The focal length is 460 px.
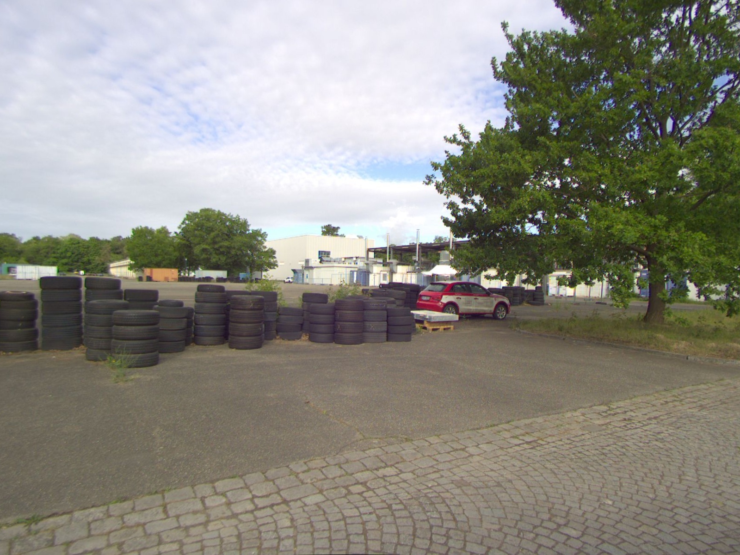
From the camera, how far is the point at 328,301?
41.3 ft

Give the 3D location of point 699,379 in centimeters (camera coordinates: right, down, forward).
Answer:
(554, 165, 789)

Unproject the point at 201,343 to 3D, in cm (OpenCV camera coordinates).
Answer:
(-344, 129, 916)

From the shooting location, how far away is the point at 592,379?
7.48 metres

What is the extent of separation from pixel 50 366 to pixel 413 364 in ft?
19.0

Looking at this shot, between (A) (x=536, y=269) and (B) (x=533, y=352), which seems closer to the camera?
(B) (x=533, y=352)

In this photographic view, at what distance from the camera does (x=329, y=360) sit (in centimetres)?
808

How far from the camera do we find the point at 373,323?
428 inches

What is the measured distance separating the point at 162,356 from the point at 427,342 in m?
5.78

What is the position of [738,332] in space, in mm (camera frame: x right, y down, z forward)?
(9449, 1360, 12069)

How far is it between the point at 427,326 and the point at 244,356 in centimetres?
701

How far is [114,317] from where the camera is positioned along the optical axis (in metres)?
6.67

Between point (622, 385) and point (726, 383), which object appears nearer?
point (622, 385)

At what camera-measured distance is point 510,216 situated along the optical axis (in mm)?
11301

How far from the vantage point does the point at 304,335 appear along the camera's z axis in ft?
36.1

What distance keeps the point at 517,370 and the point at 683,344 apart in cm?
552

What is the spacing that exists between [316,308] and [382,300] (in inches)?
92.7

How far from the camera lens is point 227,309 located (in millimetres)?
9030

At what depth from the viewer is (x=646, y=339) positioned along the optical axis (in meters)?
11.4

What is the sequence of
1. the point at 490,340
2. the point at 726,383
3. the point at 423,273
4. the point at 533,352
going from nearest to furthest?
the point at 726,383 → the point at 533,352 → the point at 490,340 → the point at 423,273

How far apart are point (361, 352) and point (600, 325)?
8029 mm

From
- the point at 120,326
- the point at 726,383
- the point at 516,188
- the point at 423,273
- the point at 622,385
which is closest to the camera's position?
the point at 120,326

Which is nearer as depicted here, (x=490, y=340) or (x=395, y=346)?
(x=395, y=346)
